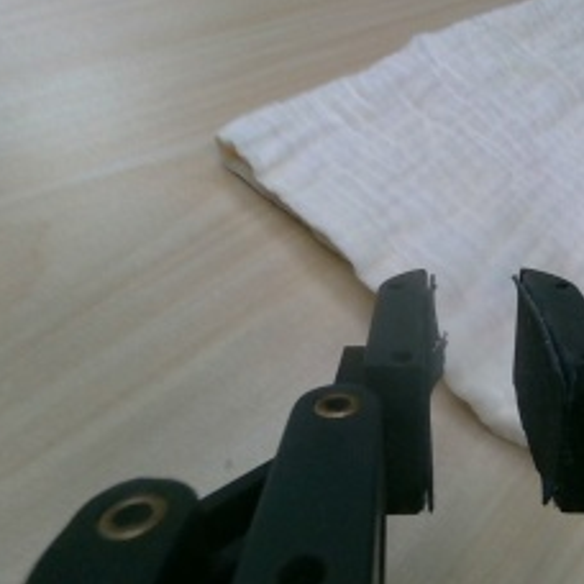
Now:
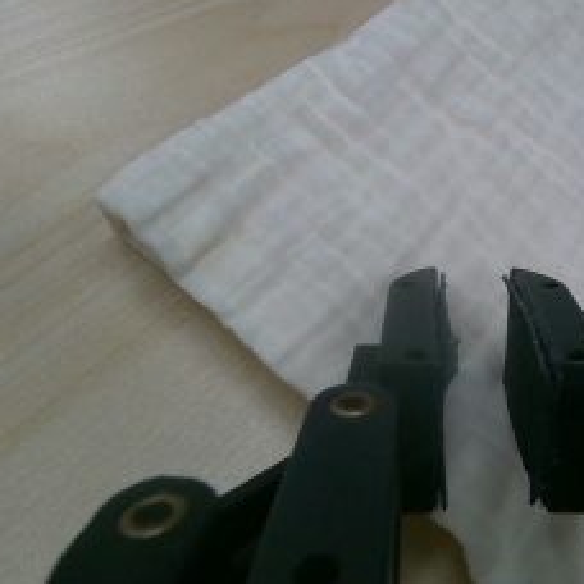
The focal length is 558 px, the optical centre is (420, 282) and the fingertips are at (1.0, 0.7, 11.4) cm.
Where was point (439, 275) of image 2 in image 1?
[429, 277]
